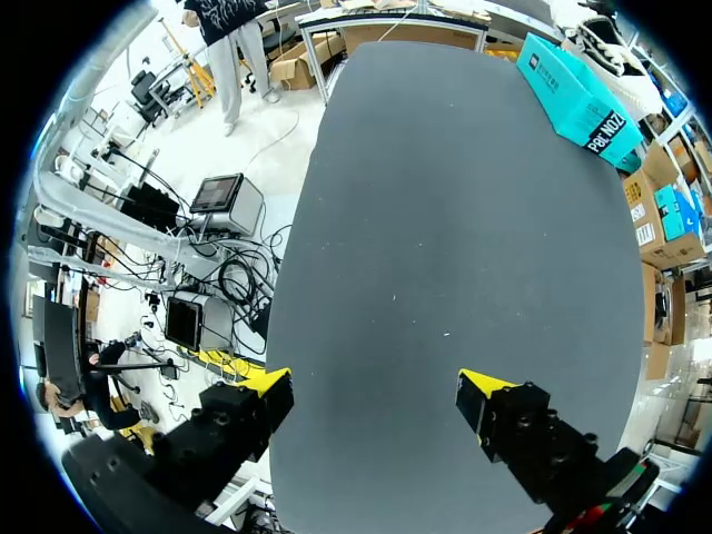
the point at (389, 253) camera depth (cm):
28.1
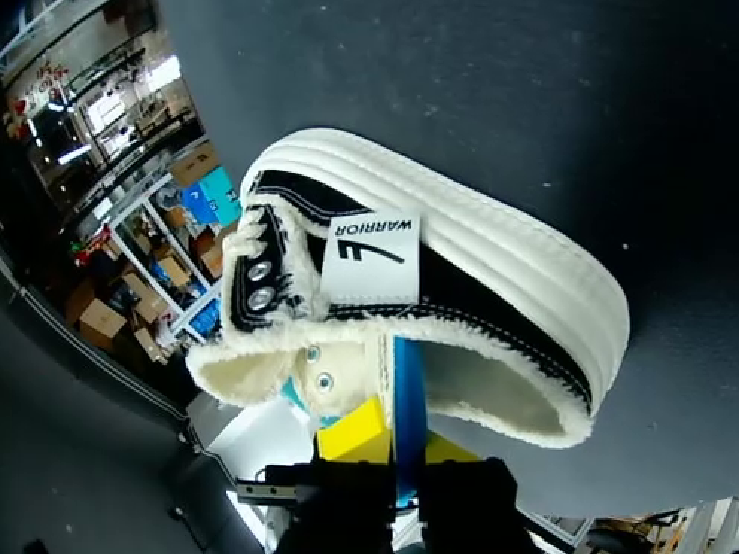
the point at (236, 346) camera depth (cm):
10.3
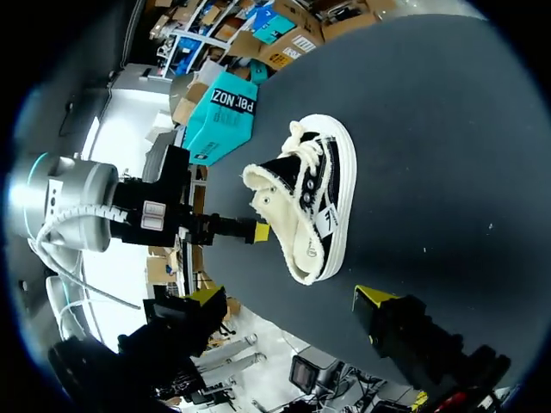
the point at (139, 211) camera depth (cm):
13.3
